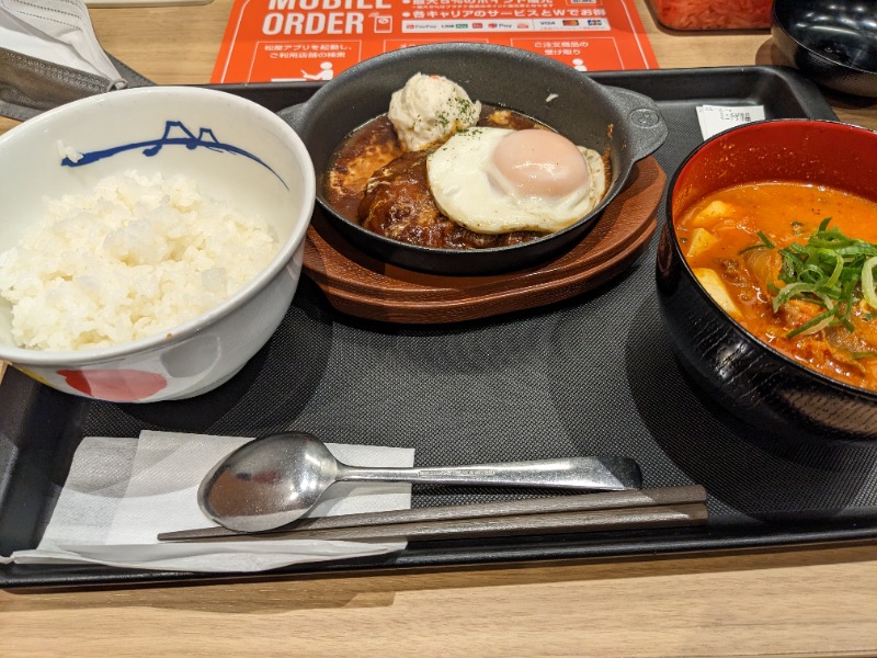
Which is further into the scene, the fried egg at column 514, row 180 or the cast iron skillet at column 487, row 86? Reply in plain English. Of the pair the fried egg at column 514, row 180 and the cast iron skillet at column 487, row 86, the one farther out is the cast iron skillet.
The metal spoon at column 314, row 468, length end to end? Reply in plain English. The maximum extent of the metal spoon at column 314, row 468 is roughly 17.9cm.
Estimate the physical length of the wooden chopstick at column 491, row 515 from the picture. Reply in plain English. The physical length of the wooden chopstick at column 491, row 515 comes to roughly 21.5cm.
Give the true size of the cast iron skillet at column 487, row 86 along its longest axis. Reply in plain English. In real life, the cast iron skillet at column 487, row 86 is about 20.2cm long.
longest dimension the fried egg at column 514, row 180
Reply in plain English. The object referred to as the fried egg at column 514, row 180 is roughly 9.2cm long.
